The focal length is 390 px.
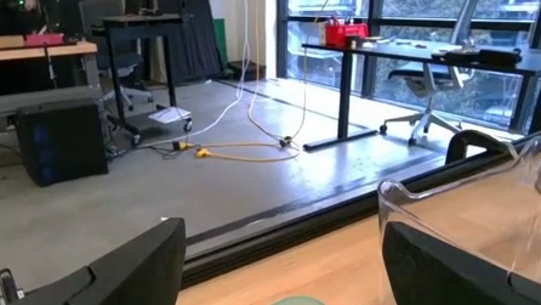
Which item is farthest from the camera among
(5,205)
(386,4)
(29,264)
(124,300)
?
(386,4)

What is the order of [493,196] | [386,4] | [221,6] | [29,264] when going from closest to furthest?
[493,196], [29,264], [386,4], [221,6]

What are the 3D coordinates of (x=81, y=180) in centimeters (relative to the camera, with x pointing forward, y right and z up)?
(253.4, -126.2, -18.6)

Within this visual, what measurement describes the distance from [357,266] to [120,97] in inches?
122.32

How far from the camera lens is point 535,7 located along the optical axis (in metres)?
3.073

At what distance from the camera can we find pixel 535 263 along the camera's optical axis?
38.7cm

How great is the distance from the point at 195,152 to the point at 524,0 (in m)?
2.750

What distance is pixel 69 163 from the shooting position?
2.472 meters

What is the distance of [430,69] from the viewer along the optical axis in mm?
2939

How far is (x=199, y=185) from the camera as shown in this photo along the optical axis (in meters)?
2.485

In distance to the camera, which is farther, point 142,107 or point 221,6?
point 221,6

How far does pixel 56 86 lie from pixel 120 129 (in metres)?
0.894

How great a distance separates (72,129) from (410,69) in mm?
2513

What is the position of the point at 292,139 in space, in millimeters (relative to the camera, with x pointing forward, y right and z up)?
(3293, 178, 108)

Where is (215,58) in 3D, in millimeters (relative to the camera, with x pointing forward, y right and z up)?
(5313, -755, 1256)

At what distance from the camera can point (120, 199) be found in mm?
2289

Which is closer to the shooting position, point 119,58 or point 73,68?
point 73,68

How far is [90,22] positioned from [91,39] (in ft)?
1.979

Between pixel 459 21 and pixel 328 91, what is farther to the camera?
pixel 328 91

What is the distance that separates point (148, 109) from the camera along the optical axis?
11.902ft

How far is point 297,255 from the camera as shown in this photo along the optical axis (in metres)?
0.392

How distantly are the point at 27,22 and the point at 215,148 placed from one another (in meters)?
1.538

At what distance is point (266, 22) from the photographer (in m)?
4.953
